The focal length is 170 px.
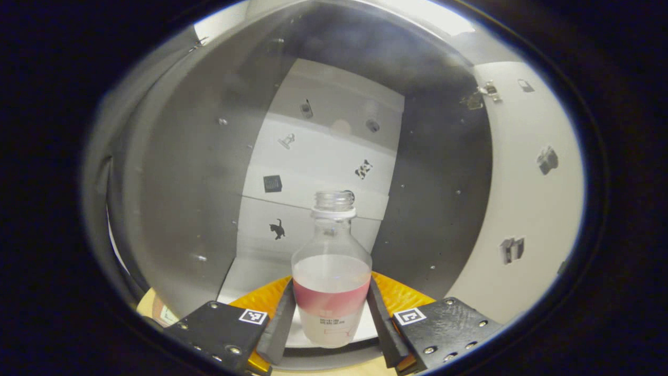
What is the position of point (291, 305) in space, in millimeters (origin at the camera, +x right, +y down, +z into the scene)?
(-31, 100, 94)

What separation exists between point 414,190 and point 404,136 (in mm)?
182

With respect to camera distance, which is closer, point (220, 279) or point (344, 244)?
point (344, 244)

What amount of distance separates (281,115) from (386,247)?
1.428 ft

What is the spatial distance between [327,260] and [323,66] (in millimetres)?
512

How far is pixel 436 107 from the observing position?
30.7 cm

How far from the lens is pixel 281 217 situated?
1.152 ft

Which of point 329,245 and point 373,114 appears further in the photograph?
point 373,114

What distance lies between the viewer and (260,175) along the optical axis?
0.333 m

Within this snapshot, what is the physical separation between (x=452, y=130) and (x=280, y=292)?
394 millimetres

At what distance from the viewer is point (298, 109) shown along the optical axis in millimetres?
351

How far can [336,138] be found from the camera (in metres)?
0.384

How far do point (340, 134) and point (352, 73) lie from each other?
0.237 m

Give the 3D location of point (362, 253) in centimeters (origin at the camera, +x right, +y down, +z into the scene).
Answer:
(2.0, 5.1, 10.7)

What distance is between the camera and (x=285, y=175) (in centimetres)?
35.1

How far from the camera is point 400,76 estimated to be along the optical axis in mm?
328

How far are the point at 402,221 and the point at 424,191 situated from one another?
0.097m

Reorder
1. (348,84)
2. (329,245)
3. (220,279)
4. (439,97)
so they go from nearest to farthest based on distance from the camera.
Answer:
1. (329,245)
2. (220,279)
3. (439,97)
4. (348,84)

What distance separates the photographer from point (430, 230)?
0.277 metres

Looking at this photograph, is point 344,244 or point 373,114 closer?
point 344,244

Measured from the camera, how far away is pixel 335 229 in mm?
107

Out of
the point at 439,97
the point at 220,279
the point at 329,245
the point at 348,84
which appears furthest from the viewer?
the point at 348,84

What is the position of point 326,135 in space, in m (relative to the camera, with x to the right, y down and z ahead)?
(-0.016, -0.140, 0.376)
